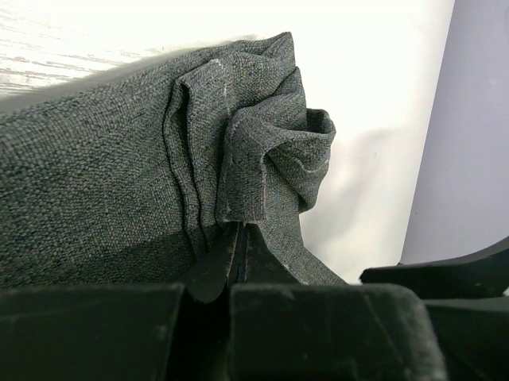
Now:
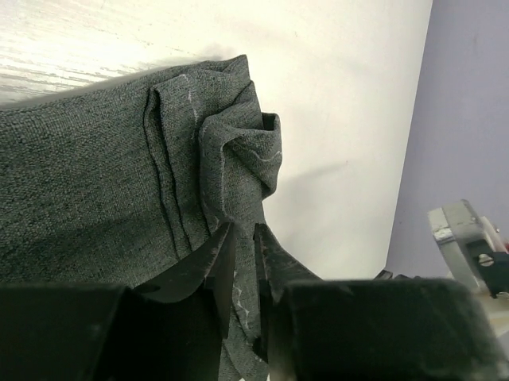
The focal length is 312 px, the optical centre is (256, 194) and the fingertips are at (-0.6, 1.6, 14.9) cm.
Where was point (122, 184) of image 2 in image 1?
[135, 216]
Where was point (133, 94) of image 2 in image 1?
[151, 91]
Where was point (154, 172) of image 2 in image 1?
[177, 195]
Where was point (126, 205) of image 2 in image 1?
[140, 243]
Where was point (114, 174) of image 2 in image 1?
[124, 204]
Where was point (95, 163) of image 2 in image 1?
[99, 195]
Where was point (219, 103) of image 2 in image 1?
[257, 97]
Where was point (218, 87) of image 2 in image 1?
[258, 77]
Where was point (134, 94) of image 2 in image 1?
[152, 90]
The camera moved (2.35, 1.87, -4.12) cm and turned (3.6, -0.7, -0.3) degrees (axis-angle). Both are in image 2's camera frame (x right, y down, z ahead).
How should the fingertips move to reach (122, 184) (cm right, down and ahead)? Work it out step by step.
In image 1: (135, 216)
Lens distortion: small
Corrected for the turn = (135, 216) rotated by (-3.6, 0.7, 0.3) degrees = (138, 235)
Shift in y = 235 - 184 = 51 px
Pixels from centre = 235 - 194 = 41 px
Depth = (focal length · move down - pixels from centre · move ahead) / shift = (312 · 1.87 - 41 · (-4.12)) / 51 = (583.44 - (-168.92)) / 51 = 752.36 / 51 = 14.8 cm
Right of the camera = (x - centre x) · depth / focal length = (122 - 256) · 14.8 / 312 = -6.4 cm
Down from the camera = (y - centre y) · depth / focal length = (184 - 194) · 14.8 / 312 = -0.5 cm
Offset = (right, down, depth) - fingertips = (-6.4, -0.5, 14.8) - (-0.6, 1.6, 14.9) = (-5.8, -2.1, -0.1) cm
Would the fingertips close on that exact spot? no
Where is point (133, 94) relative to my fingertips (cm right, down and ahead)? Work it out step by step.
In image 1: (151, 91)
Lens distortion: small
Corrected for the turn = (151, 91) rotated by (-3.6, 0.7, 0.3) degrees = (158, 112)
Shift in x = 158 - 133 = 25 px
Pixels from centre = 158 - 256 = -98 px
Depth = (focal length · move right - pixels from centre · move ahead) / shift = (312 · 2.35 - (-98) · (-4.12)) / 25 = (733.2 - 403.76) / 25 = 329.44 / 25 = 13.2 cm
Right of the camera = (x - centre x) · depth / focal length = (133 - 256) · 13.2 / 312 = -5.2 cm
Down from the camera = (y - centre y) · depth / focal length = (94 - 194) · 13.2 / 312 = -4.2 cm
Offset = (right, down, depth) - fingertips = (-5.2, -4.2, 13.2) - (-0.6, 1.6, 14.9) = (-4.6, -5.8, -1.7) cm
Would the fingertips close on that exact spot? no
